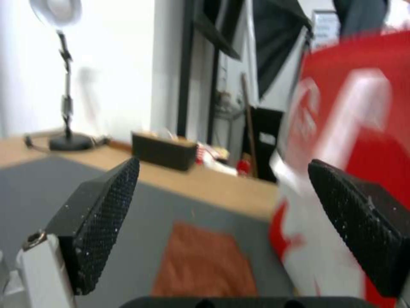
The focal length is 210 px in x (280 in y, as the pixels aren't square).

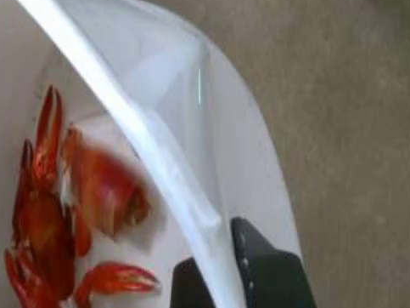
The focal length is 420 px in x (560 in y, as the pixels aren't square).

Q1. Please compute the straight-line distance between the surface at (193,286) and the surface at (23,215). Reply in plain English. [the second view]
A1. approx 136 millimetres

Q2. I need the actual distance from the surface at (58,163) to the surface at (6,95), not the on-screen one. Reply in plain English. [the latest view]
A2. It's about 36 millimetres.

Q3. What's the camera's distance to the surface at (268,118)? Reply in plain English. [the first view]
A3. About 2771 millimetres.

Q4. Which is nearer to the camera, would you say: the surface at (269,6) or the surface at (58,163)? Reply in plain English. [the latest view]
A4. It looks like the surface at (58,163) is nearer.

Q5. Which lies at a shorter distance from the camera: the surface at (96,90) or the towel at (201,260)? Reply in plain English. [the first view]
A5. Should be the towel at (201,260).

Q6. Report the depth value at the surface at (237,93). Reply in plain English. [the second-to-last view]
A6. I'd estimate 2792 millimetres.

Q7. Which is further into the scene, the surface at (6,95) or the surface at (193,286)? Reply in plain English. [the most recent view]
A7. The surface at (6,95) is deeper.

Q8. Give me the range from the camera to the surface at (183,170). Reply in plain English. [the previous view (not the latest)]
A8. Its depth is about 766 millimetres.

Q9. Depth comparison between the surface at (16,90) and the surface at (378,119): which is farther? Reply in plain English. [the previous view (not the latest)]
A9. My answer is the surface at (16,90).

